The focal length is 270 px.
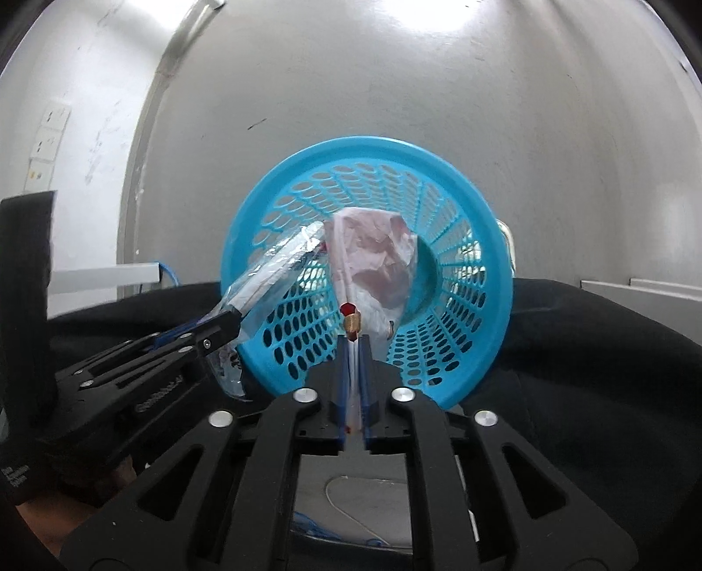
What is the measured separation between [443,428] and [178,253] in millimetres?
710

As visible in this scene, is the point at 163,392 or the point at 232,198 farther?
the point at 232,198

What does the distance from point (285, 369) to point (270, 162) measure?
0.427m

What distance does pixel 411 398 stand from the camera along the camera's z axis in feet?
0.256

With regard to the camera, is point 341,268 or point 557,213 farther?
point 557,213

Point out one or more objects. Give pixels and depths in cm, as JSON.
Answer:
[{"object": "pink-and-white plastic bag", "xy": [376, 258], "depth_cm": 14.6}, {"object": "wrapper", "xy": [270, 272], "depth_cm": 19.1}, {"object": "basket", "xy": [372, 142], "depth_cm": 20.9}]

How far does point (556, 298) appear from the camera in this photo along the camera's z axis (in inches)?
6.34

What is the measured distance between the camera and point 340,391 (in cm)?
8.7

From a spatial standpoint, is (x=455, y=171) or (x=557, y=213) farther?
(x=557, y=213)

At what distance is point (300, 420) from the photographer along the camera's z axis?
73 mm

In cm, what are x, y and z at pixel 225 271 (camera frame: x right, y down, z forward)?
(-12.7, -0.7, 25.7)

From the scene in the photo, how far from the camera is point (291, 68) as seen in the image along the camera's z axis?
488 mm

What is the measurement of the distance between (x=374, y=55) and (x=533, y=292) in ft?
1.866

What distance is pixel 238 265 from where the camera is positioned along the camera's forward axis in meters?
0.263

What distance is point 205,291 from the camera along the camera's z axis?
27.5 centimetres

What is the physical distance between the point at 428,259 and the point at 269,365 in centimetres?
29.8

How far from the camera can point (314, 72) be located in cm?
47.6

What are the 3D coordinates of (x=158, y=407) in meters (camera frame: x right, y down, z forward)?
(-0.062, 0.042, 0.064)
